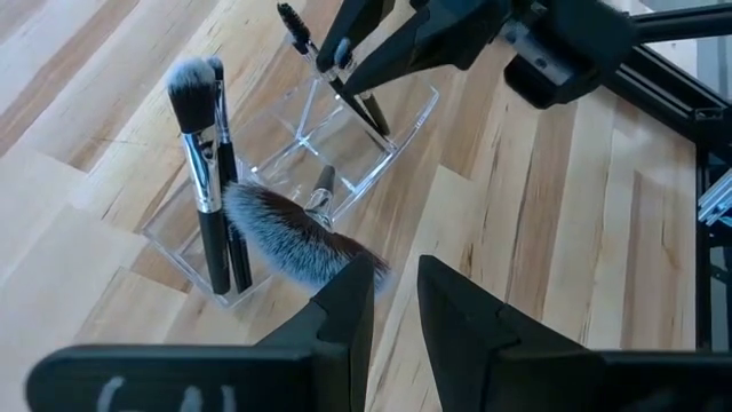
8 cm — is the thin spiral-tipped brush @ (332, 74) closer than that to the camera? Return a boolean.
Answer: False
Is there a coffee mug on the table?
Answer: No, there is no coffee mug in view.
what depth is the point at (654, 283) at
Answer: 36.7 cm
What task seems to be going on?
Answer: sorting makeup brushes into an organizer
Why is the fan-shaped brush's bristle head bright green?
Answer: It isn't green; its bristles are dark with whitish tips.
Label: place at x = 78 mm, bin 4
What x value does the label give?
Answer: 78 mm
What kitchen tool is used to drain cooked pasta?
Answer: a colander
